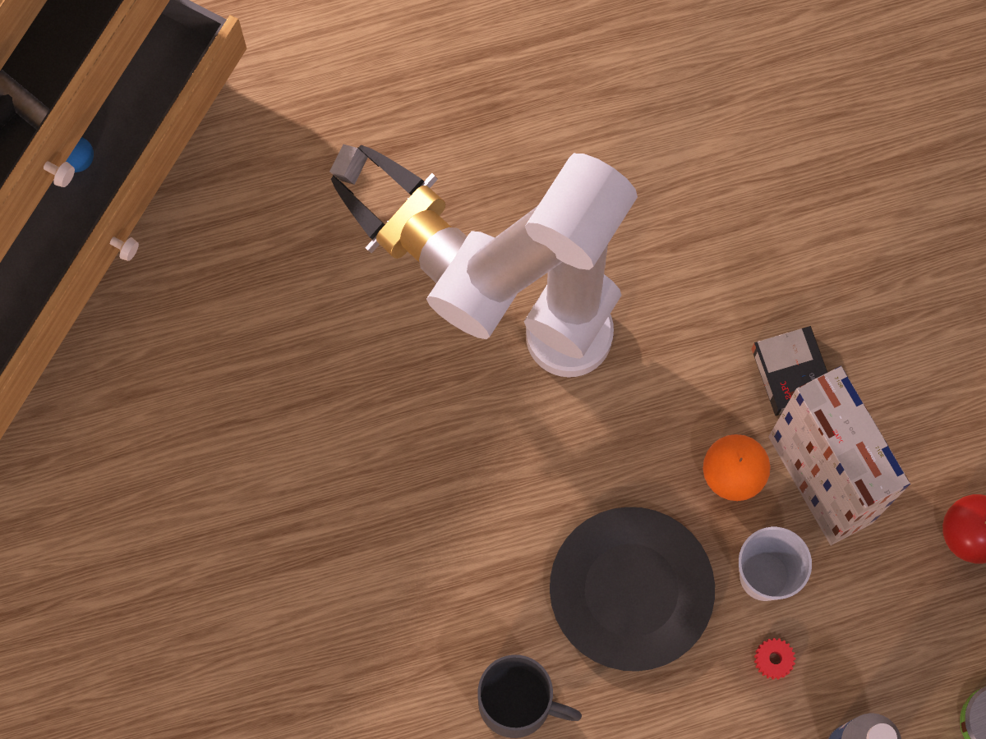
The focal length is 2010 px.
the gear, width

5 cm

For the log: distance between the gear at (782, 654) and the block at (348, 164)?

75 cm

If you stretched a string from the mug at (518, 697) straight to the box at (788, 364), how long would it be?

51 cm

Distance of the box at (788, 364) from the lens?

239 cm

